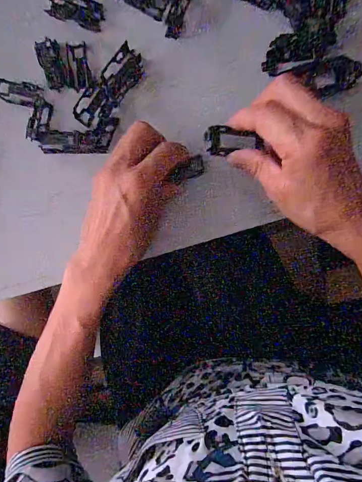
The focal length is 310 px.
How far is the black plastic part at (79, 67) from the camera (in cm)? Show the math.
Opposite edges: (72, 44), (79, 91)
Real size ~ 4.5 cm
Apparent size = sqrt((79 - 72)**2 + (91 - 44)**2) = 48 px
Distance from the camera = focal length * real size / apparent size = 310 * 4.5 / 48 = 29.1 cm
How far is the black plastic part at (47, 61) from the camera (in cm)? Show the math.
Opposite edges: (45, 37), (54, 90)
Real size ~ 5.0 cm
Apparent size = sqrt((54 - 45)**2 + (90 - 37)**2) = 54 px
Distance from the camera = focal length * real size / apparent size = 310 * 5.0 / 54 = 28.7 cm
